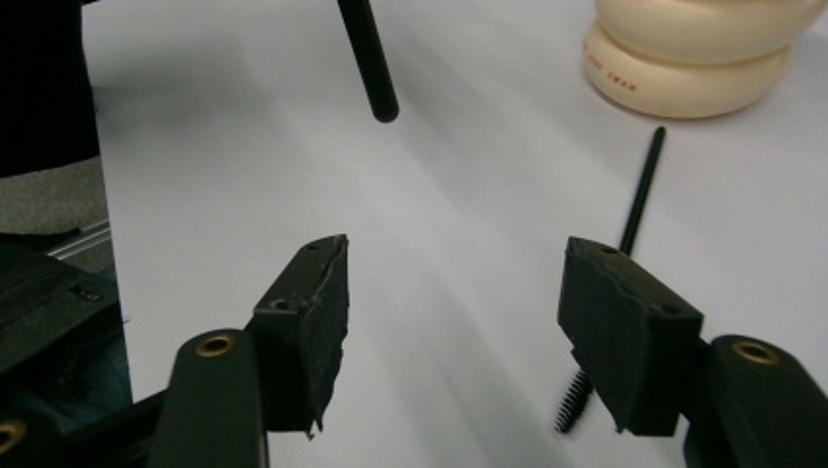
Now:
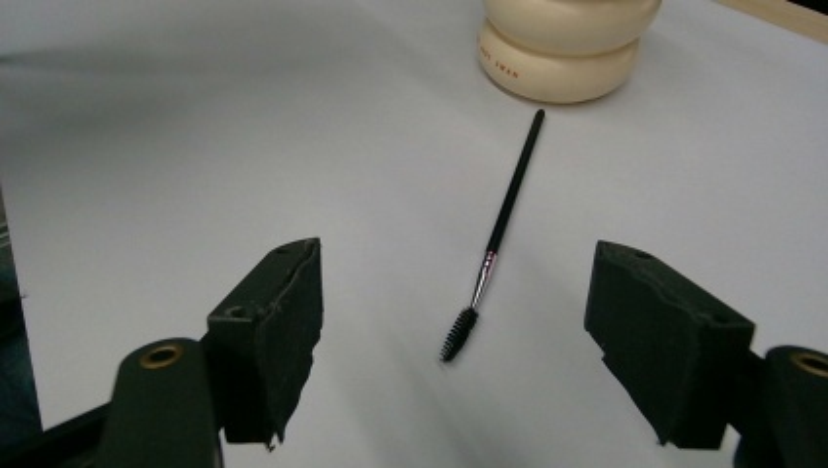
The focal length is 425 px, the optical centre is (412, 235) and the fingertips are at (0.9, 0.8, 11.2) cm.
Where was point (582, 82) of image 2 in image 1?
[715, 95]
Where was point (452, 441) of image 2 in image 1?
out of view
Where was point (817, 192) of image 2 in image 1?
out of view
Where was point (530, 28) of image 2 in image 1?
[651, 32]
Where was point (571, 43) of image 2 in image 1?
[701, 50]
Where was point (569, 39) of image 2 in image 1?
[699, 46]
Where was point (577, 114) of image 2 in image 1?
[706, 131]
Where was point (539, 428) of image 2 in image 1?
out of view
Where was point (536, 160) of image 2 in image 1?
[655, 181]
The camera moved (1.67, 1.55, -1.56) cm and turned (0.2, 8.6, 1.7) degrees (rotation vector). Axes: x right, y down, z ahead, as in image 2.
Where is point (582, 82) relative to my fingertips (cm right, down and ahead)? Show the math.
Same point in image 1: (715, 95)
Lens distortion: small
With the camera's turn undone = (715, 95) rotated by (-0.2, -8.6, -1.7) degrees = (624, 101)
Shift in x = 624 - 582 = 42 px
Pixels from centre = 624 - 412 = 212 px
Depth = (focal length × move right - pixels from centre × move ahead) / shift = (425 × 1.67 - 212 × (-1.56)) / 42 = (709.75 - (-330.72)) / 42 = 1040.47 / 42 = 24.8 cm
Right of the camera = (x - centre x) × depth / focal length = (582 - 412) × 24.8 / 425 = 9.9 cm
Down from the camera = (y - centre y) × depth / focal length = (82 - 235) × 24.8 / 425 = -8.9 cm
Offset = (right, down, depth) - fingertips = (9.9, -8.9, 24.8) - (0.9, 0.8, 11.2) = (9.0, -9.7, 13.6) cm
Would closing now pinch that exact spot? no
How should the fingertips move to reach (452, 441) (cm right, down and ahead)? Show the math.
Same point in image 1: out of view, so can't triangulate
Depth ≈ 15.3 cm
Right of the camera = (x - centre x) × depth / focal length = (452 - 412) × 15.3 / 425 = 1.4 cm
Down from the camera = (y - centre y) × depth / focal length = (441 - 235) × 15.3 / 425 = 7.4 cm
Offset = (right, down, depth) - fingertips = (1.4, 7.4, 15.3) - (0.9, 0.8, 11.2) = (0.5, 6.6, 4.1) cm
Would closing now pinch that exact spot? no
